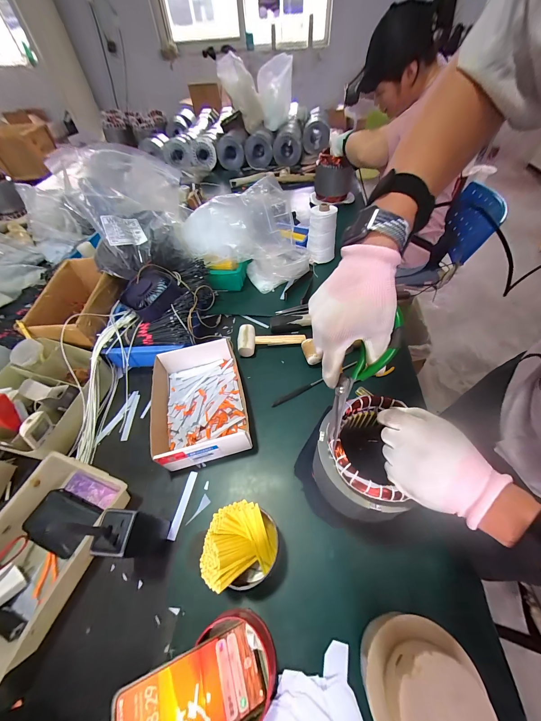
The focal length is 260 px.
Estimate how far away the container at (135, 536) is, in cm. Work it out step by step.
Opposite edges: (93, 537), (170, 542)
True size ~ 11.5 cm
Apparent size = sqrt((170 - 93)**2 + (542 - 537)**2) = 77 px
Depth = focal length * true size / apparent size = 260 * 11.5 / 77 = 38.8 cm
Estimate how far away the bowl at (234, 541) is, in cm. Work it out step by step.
Opposite edges: (241, 500), (241, 590)
True size ~ 13.5 cm
Apparent size = 590 - 500 = 90 px
Depth = focal length * true size / apparent size = 260 * 13.5 / 90 = 39.0 cm
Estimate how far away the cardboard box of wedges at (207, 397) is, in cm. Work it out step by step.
Opposite edges: (200, 344), (200, 465)
True size ~ 25.8 cm
Apparent size = 465 - 344 = 121 px
Depth = focal length * true size / apparent size = 260 * 25.8 / 121 = 55.4 cm
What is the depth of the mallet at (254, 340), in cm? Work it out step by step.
Opposite edges: (239, 328), (305, 340)
True size ~ 17.2 cm
Apparent size = sqrt((305 - 239)**2 + (340 - 328)**2) = 67 px
Depth = focal length * true size / apparent size = 260 * 17.2 / 67 = 66.7 cm
